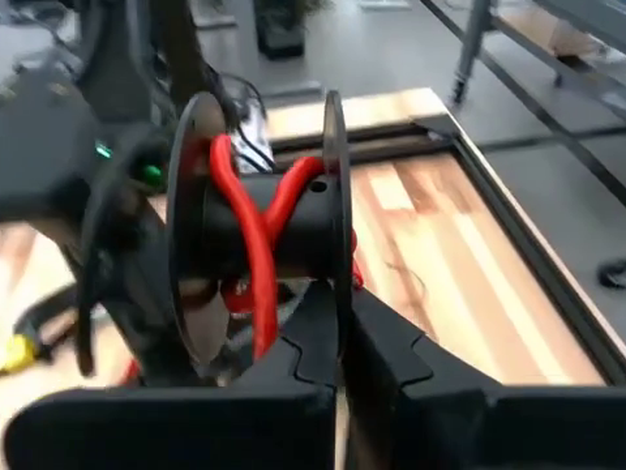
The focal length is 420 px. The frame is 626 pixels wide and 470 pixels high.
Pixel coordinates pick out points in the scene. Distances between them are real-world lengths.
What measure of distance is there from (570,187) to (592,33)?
62.4 cm

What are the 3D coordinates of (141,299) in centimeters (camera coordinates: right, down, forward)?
(-8.8, 3.3, 21.1)

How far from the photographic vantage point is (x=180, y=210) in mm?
102

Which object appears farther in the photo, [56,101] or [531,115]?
[531,115]

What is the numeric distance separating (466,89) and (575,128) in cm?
53.3

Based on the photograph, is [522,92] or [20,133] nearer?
[20,133]

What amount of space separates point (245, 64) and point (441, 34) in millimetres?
1274

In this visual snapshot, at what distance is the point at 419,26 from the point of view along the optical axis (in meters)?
2.829

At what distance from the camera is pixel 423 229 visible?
56.6cm

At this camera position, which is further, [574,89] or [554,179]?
[574,89]

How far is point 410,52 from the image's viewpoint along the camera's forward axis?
2582 millimetres

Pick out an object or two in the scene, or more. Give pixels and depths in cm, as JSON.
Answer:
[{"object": "black spool", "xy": [301, 243], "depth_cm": 11.4}]

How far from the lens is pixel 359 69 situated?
2.456 metres

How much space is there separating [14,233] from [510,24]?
1.924 m

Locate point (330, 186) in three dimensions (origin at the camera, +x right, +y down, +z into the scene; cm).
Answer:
(0.4, -1.3, 11.2)

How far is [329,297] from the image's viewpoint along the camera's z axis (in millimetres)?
92

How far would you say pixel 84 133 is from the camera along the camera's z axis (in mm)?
183

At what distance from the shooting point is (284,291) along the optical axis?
262 mm
